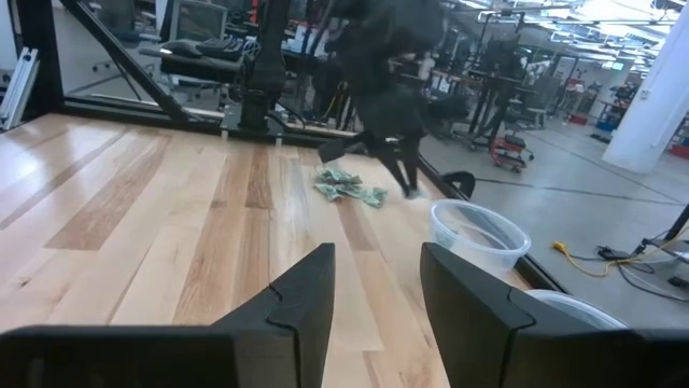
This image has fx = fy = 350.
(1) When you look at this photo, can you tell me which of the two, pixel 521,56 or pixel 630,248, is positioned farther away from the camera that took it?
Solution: pixel 521,56
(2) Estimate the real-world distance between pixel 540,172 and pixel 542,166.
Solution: about 0.28 metres
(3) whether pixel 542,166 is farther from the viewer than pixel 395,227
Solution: yes
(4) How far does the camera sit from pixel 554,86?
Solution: about 4.49 metres
